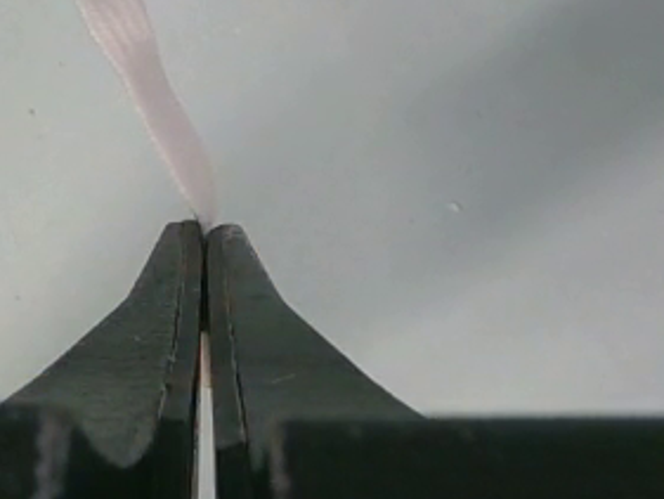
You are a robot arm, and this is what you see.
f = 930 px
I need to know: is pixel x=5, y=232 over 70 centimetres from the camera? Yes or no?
No
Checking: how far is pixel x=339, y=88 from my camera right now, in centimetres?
26.1 centimetres
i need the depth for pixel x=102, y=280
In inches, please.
11.7 inches
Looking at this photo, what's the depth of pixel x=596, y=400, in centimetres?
28.0 centimetres
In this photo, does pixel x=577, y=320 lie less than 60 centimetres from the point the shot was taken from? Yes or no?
Yes
